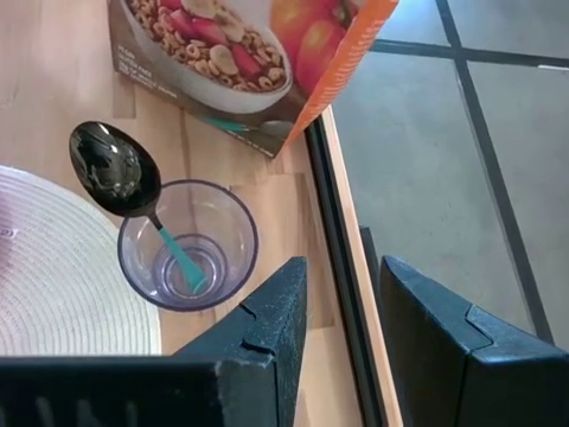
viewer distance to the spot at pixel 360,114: 1.52 m
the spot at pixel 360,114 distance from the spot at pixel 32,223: 1.33 m
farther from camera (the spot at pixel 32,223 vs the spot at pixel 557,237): The spot at pixel 557,237
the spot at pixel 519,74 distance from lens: 1.83 m
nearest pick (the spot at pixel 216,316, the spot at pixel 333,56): The spot at pixel 333,56
